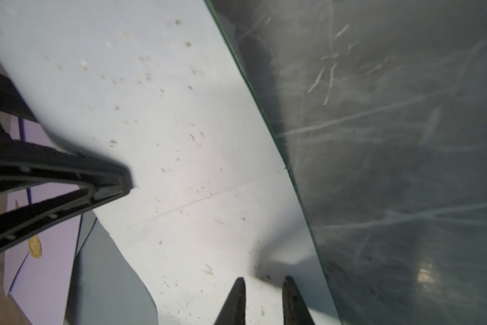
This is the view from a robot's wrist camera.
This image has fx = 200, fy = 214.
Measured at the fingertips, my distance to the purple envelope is 243 millimetres.
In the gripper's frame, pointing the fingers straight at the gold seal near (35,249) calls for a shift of 212 millimetres to the left and 53 millimetres down.
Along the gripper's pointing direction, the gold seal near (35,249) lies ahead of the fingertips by 71 millimetres.
